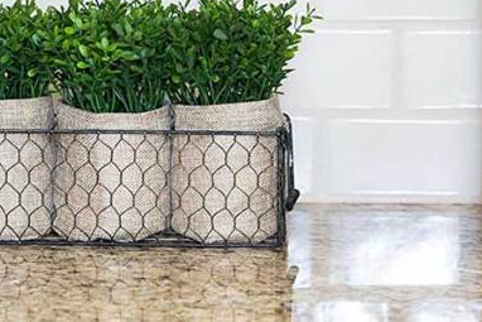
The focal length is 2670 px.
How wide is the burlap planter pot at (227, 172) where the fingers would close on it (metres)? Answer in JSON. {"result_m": 0.07}
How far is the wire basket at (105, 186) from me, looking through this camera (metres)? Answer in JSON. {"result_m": 1.78}
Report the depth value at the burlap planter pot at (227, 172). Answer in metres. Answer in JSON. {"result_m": 1.78}
